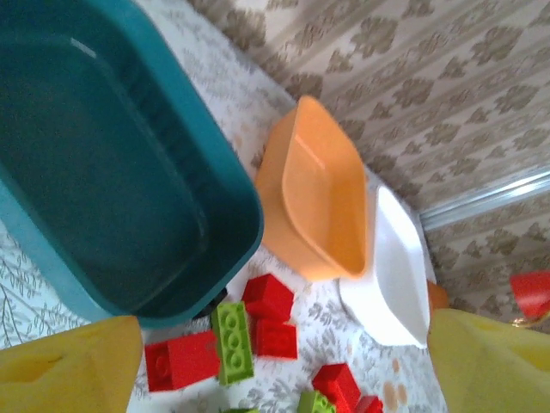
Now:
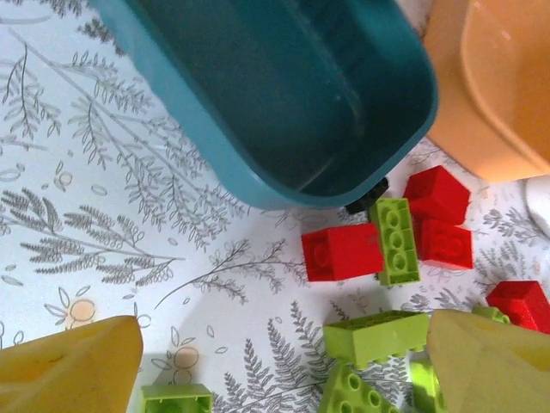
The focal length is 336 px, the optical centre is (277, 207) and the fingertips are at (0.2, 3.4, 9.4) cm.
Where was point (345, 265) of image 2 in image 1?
[183, 373]
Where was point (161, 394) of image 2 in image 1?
out of view
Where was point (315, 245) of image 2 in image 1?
[157, 356]
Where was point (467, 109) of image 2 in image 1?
[288, 229]
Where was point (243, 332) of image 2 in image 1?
out of view
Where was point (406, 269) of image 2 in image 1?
[242, 367]
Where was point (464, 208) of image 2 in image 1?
[289, 308]
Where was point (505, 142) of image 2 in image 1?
[316, 254]
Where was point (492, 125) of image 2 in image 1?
[306, 242]
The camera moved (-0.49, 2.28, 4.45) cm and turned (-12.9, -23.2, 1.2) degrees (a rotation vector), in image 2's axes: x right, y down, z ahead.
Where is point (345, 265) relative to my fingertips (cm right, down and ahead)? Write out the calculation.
Match in image 1: (183, 373)
Lens distortion: small
With the camera's turn undone = (183, 373) rotated by (12.9, 23.2, -1.2) degrees = (326, 284)
Parallax in x = 326 − 345 = -19 px
Pixels from centre = 326 − 277 = 49 px
Depth = (focal length × move right − pixels from centre × move ahead) ÷ parallax = (336 × (-0.49) − 49 × 4.45) ÷ (-19) = (-164.64 − 218.05) ÷ (-19) = -382.69 ÷ (-19) = 20.1 cm
Right of the camera = (x − centre x) × depth ÷ focal length = (345 − 277) × 20.1 ÷ 336 = 4.1 cm
Down from the camera = (y − centre y) × depth ÷ focal length = (265 − 207) × 20.1 ÷ 336 = 3.5 cm
From the fingertips = (right, down, depth) − fingertips = (4.1, 3.5, 20.1) − (0.2, 3.4, 9.4) = (3.9, 0.1, 10.7) cm
Between the fingers? no
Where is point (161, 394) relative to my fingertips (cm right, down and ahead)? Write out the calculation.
Match in image 1: out of view, so can't triangulate
Depth ≈ 15.3 cm
Right of the camera = (x − centre x) × depth ÷ focal length = (161 − 277) × 15.3 ÷ 336 = -5.3 cm
Down from the camera = (y − centre y) × depth ÷ focal length = (394 − 207) × 15.3 ÷ 336 = 8.5 cm
From the fingertips = (right, down, depth) − fingertips = (-5.3, 8.5, 15.3) − (0.2, 3.4, 9.4) = (-5.5, 5.1, 5.9) cm
Between the fingers? no
